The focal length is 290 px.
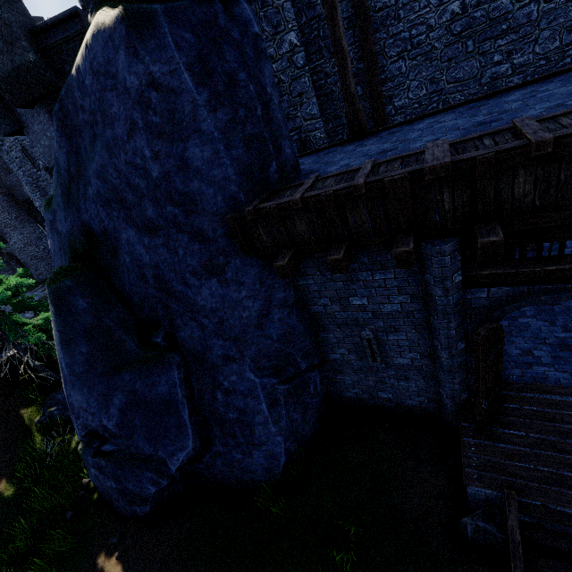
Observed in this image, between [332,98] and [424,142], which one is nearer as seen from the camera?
[424,142]

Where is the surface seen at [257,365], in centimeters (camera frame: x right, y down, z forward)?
(-63, 178, 636)

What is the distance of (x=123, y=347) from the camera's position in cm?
648

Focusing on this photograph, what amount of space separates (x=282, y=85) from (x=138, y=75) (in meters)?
4.69

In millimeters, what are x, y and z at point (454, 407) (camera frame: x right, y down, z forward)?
(3571, 2586, 6062)

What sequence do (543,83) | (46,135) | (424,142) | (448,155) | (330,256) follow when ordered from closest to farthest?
(448,155)
(330,256)
(424,142)
(543,83)
(46,135)

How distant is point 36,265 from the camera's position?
34.3m

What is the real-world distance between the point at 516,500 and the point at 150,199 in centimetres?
825

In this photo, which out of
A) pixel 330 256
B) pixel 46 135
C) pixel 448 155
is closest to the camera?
pixel 448 155

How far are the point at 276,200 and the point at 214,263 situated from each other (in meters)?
1.87

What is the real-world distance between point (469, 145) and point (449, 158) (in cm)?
68

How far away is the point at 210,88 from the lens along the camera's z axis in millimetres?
5215

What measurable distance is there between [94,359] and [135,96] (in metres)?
5.57

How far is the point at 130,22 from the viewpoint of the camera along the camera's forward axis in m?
5.01

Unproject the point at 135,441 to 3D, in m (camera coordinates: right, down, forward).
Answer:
(-3.46, 3.58, 6.56)

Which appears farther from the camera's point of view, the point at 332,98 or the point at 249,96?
the point at 332,98

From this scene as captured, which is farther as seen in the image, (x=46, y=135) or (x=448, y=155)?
(x=46, y=135)

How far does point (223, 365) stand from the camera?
6316 millimetres

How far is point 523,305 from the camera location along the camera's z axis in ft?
13.8

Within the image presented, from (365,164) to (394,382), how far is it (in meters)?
4.79

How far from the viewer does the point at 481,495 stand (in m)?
4.92

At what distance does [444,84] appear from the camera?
839 cm

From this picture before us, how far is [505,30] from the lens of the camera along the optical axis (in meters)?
7.34
